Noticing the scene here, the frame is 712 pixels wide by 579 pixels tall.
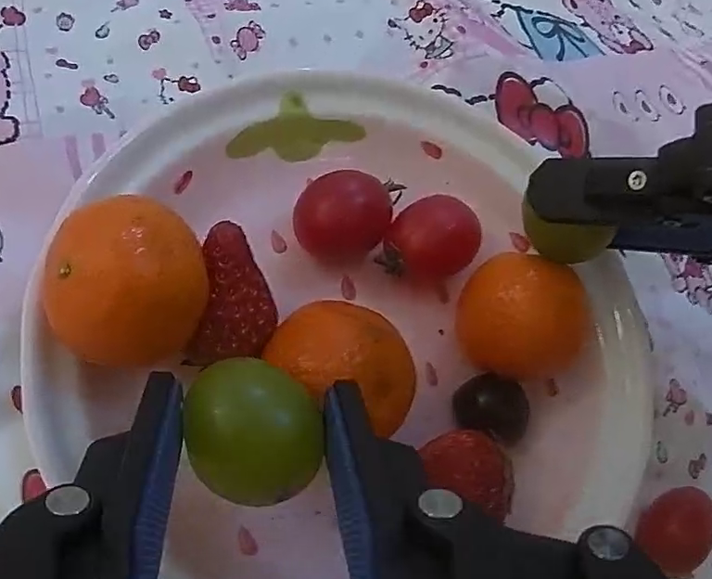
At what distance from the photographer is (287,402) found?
0.384 ft

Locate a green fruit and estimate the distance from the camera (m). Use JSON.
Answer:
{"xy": [255, 432], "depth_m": 0.112}

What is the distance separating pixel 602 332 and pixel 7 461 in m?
0.198

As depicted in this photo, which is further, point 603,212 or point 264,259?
point 264,259

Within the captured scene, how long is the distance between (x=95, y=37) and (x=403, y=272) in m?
0.150

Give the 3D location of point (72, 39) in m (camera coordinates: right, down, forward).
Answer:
(-0.109, -0.099, 0.190)

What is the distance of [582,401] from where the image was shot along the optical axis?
189 mm

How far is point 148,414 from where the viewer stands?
9.9cm

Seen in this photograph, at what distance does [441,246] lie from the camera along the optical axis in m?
0.185

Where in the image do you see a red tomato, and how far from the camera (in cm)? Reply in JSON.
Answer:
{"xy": [678, 532], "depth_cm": 16.0}

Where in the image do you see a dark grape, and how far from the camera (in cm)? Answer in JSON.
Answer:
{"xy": [489, 405], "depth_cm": 17.6}

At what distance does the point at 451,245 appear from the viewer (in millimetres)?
186

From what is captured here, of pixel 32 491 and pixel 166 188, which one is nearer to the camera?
pixel 32 491

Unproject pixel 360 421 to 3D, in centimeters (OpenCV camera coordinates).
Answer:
(0.1, 2.5, 10.7)

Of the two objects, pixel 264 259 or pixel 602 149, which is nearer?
pixel 264 259

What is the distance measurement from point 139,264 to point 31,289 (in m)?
0.041

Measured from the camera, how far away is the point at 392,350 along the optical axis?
0.151 metres

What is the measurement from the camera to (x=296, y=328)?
147 millimetres

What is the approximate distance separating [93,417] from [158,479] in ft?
0.205

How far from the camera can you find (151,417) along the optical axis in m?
0.099
